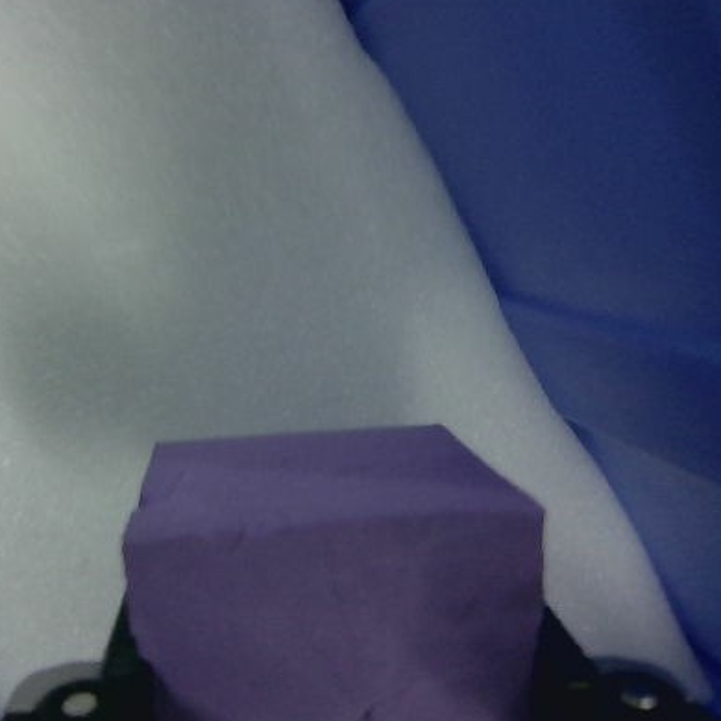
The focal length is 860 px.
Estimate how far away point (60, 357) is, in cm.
19.8
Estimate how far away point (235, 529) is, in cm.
11.6
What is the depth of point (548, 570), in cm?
21.0
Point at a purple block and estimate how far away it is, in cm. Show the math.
Location: (337, 586)
Endpoints: (130, 587), (540, 587)
Apparent span = 540 - 130 = 410 px
True span ≈ 5.7 cm
Depth = focal length · true span / apparent span = 860 · 5.7 / 410 = 12.0 cm
